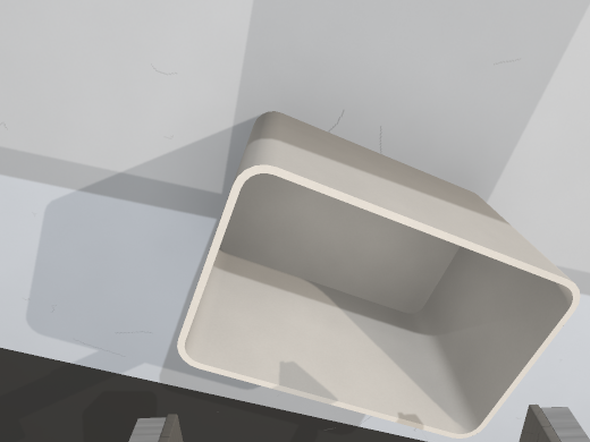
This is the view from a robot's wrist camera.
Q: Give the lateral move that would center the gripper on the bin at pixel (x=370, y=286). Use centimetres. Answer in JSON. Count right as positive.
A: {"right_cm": 2.1}
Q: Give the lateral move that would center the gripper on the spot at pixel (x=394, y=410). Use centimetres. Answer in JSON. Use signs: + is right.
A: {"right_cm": 2.0}
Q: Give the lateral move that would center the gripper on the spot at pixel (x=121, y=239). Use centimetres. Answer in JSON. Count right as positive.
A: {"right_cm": -9.8}
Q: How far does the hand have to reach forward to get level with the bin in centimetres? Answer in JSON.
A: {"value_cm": 11.8}
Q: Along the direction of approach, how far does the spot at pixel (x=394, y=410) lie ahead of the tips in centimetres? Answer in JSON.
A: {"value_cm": 4.3}
